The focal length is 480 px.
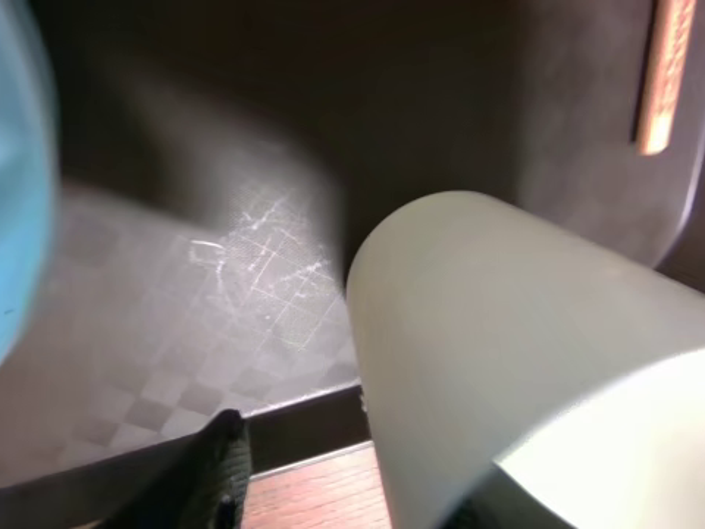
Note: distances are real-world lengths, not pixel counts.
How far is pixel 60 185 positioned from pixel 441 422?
0.101 metres

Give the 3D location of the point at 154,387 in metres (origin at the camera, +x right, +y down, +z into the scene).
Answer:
(-0.061, 0.038, 0.144)

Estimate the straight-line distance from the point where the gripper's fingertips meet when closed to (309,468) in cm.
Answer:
9.8

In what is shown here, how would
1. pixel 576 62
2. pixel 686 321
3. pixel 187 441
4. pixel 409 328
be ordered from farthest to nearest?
pixel 187 441
pixel 576 62
pixel 409 328
pixel 686 321

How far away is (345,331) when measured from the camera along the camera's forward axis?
0.500ft

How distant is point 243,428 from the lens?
0.093 m

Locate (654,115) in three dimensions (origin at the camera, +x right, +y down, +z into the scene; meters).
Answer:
(0.083, -0.041, 0.136)

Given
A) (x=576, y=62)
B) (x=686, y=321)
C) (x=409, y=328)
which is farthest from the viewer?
(x=576, y=62)

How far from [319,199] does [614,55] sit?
0.087m

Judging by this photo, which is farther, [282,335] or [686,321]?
[282,335]

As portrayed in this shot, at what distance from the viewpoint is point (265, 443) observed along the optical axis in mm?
155

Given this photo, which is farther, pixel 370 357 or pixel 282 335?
pixel 282 335

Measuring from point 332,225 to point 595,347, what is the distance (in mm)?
82

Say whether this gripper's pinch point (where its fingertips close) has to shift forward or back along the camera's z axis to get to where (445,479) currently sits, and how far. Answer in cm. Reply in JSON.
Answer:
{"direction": "back", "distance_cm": 2.8}

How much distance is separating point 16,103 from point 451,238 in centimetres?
9.7

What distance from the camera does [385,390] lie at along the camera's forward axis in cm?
9.2

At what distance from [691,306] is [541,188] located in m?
0.082

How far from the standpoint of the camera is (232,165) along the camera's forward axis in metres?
0.118

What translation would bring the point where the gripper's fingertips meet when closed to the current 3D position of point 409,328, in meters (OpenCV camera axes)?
(0.017, -0.022, -0.003)

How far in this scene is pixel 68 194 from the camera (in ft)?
0.365

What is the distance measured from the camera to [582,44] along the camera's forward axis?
0.126 m

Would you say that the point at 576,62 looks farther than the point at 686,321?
Yes

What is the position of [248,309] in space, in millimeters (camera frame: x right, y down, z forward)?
(-31, 13, 139)

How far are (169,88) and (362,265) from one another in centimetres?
6.4

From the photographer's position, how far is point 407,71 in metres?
0.118

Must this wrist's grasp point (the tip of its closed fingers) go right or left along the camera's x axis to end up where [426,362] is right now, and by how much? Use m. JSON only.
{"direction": "right", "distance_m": 0.019}

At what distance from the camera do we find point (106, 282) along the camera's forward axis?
0.124m
